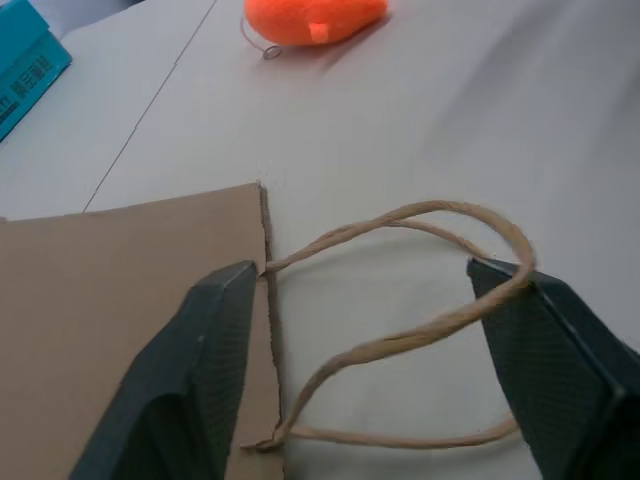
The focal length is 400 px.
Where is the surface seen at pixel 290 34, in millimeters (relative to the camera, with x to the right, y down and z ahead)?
(-21, -149, 281)

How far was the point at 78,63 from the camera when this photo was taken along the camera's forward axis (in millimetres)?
505

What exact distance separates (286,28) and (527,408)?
28.0cm

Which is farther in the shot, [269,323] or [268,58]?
[268,58]

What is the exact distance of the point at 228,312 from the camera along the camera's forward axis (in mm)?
76

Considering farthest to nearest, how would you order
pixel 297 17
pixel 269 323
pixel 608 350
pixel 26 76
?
1. pixel 26 76
2. pixel 297 17
3. pixel 269 323
4. pixel 608 350

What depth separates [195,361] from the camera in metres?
0.061

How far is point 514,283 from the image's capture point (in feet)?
0.249

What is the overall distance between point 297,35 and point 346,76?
5.7 centimetres

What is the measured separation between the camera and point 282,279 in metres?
0.160

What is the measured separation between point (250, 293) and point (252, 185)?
0.399ft

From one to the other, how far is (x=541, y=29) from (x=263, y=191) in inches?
7.00

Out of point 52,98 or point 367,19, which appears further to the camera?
point 52,98

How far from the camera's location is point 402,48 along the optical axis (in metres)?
0.252

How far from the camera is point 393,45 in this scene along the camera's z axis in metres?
0.257

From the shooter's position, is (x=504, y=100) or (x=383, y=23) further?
(x=383, y=23)

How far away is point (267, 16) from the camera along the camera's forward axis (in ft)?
0.904

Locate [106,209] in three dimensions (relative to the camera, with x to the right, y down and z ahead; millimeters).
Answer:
(-142, -22, 262)

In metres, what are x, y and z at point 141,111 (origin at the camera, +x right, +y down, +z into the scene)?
(-0.156, -0.115, 0.344)

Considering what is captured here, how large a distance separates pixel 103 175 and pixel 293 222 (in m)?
0.198

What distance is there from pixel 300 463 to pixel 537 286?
0.270 feet

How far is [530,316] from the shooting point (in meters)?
0.073

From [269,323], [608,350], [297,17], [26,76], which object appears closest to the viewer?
[608,350]
